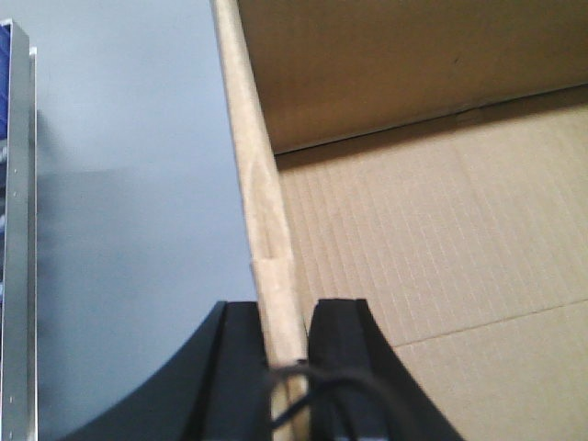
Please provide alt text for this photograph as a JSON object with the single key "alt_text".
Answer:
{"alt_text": "A close view of a brown cardboard box beside a smooth grey surface, with black gripper parts at the bottom of the frame."}
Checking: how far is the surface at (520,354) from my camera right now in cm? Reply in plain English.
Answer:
28.5 centimetres, roughly.
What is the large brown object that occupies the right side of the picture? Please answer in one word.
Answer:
Box
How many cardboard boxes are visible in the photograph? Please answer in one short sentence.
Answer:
There is one cardboard box visible.
